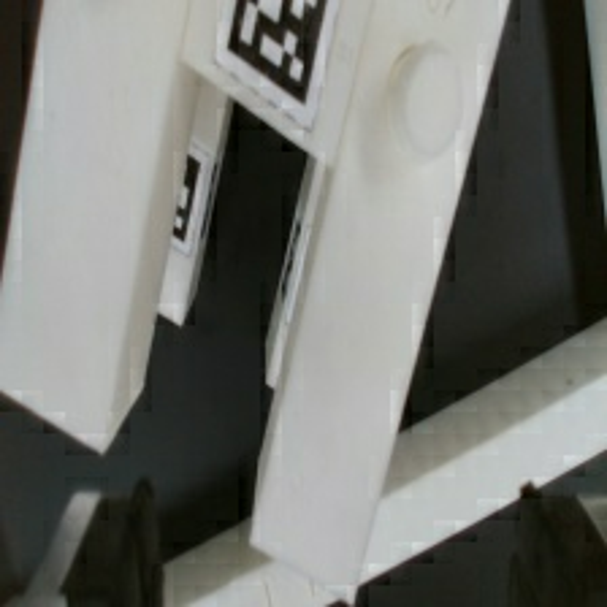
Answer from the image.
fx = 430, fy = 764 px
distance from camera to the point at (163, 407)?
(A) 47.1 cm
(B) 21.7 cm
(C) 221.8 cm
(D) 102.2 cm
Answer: (B) 21.7 cm
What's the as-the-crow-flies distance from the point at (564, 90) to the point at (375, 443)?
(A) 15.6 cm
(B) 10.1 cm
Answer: (A) 15.6 cm
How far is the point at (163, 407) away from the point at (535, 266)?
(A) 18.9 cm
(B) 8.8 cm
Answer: (A) 18.9 cm
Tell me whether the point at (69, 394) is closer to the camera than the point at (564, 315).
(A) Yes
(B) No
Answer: (A) Yes
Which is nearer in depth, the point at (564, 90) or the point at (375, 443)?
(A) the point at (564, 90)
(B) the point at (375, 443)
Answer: (B) the point at (375, 443)
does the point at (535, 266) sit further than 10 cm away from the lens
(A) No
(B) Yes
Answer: (B) Yes
